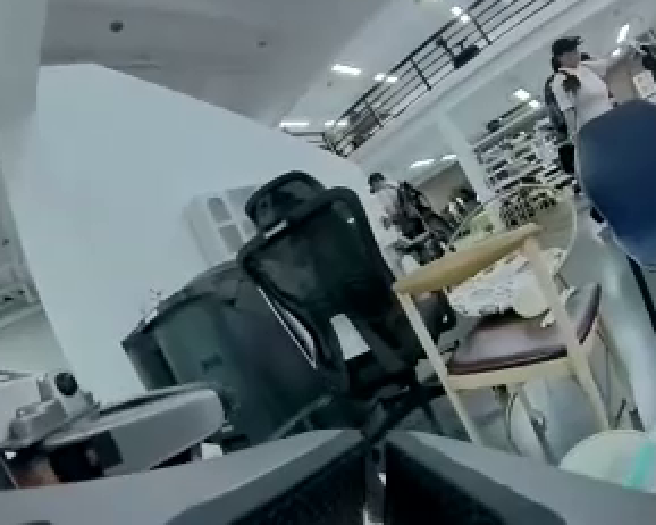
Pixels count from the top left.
Operator: The cup near [636, 462] — depth in meters?
Robot: 0.16
Operator: How far does the camera sit from pixel [96, 103] in meters?
Robot: 2.75
Operator: Given 6 m, is pixel [103, 117] nearer the camera than that?
Robot: yes
Operator: Pixel [166, 182] — depth in meters?
Robot: 2.96
